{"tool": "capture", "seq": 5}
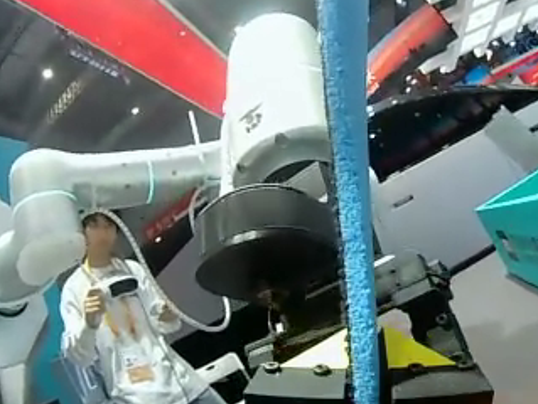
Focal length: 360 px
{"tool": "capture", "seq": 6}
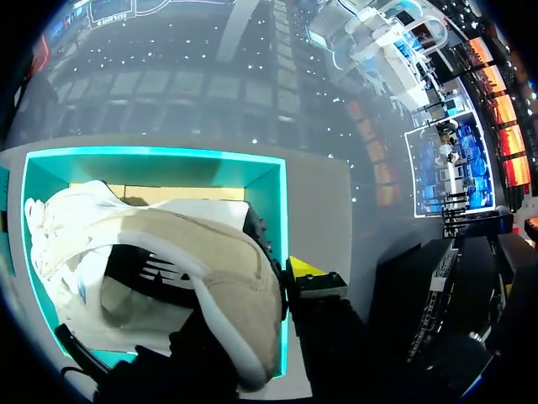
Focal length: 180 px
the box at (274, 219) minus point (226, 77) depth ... -0.13 m.
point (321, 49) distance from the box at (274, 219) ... 0.71 m.
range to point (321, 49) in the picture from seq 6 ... 0.51 m.
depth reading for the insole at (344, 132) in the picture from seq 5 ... 0.07 m.
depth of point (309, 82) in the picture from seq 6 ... 0.43 m.
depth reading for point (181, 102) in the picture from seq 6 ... 0.28 m.
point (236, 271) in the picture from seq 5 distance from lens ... 0.16 m.
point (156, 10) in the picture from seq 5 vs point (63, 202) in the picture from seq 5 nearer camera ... Point (63, 202) in the picture from seq 5.
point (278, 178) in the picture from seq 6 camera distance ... 0.19 m.
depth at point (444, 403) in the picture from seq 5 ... 0.07 m.
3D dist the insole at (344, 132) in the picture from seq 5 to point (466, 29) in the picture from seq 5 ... 7.65 m.
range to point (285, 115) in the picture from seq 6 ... 0.38 m.
